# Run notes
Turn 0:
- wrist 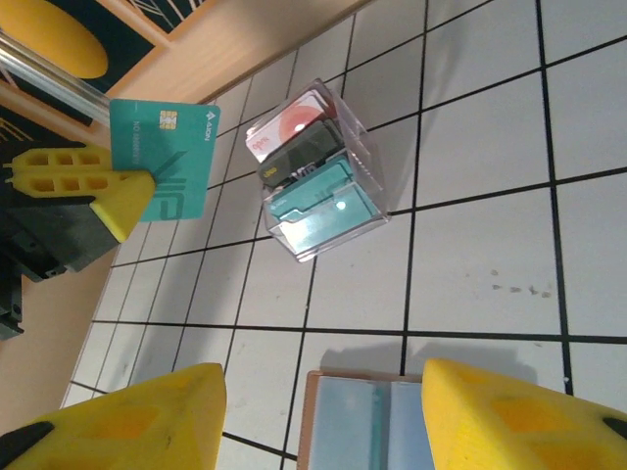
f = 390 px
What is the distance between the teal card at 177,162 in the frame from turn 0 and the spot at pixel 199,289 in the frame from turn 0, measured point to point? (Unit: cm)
29.1 cm
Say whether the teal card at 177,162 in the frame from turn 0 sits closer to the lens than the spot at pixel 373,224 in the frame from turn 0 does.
yes
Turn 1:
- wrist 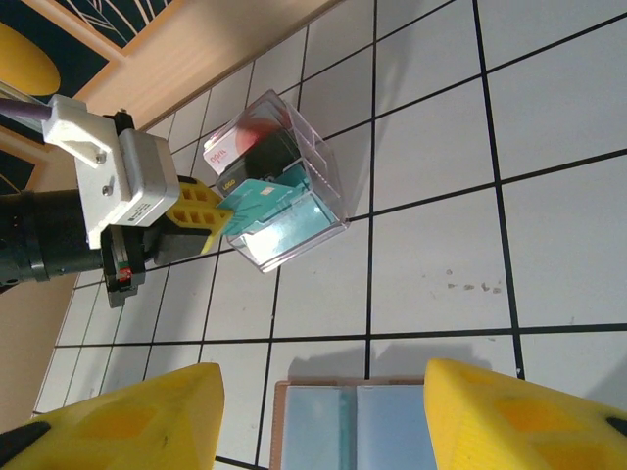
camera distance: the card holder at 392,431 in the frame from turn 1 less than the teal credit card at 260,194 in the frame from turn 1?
yes
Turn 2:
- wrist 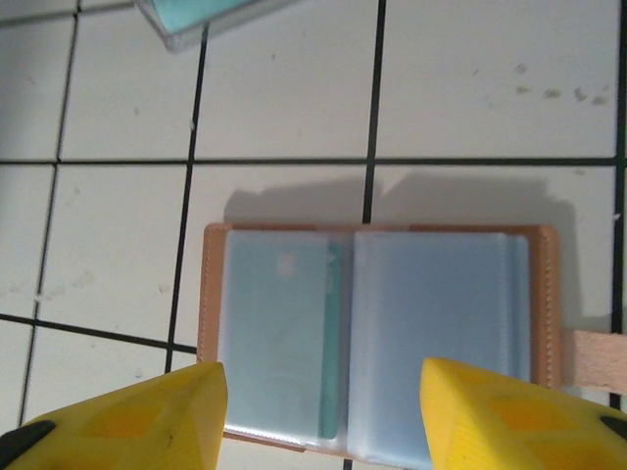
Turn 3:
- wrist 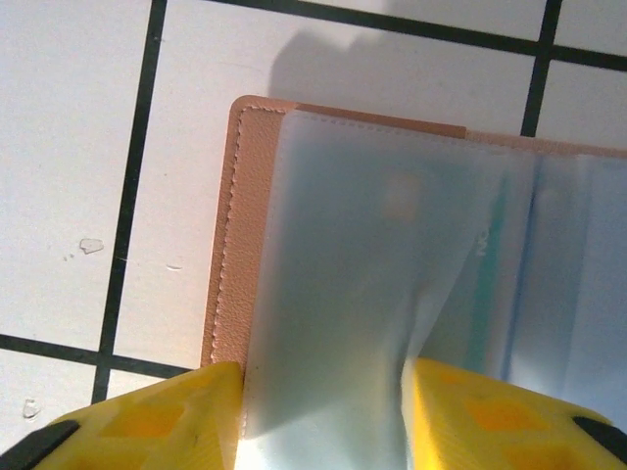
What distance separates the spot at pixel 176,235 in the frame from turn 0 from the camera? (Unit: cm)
57.9 cm
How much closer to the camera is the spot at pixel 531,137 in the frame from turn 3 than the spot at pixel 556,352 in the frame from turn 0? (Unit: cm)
11.7 cm
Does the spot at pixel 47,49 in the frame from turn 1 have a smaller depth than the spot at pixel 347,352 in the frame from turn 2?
no
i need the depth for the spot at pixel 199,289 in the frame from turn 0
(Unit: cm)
48.2 cm
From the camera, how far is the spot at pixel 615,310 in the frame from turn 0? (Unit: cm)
20.5 cm
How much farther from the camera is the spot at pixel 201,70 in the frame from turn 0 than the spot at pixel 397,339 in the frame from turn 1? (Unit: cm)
40.7 cm
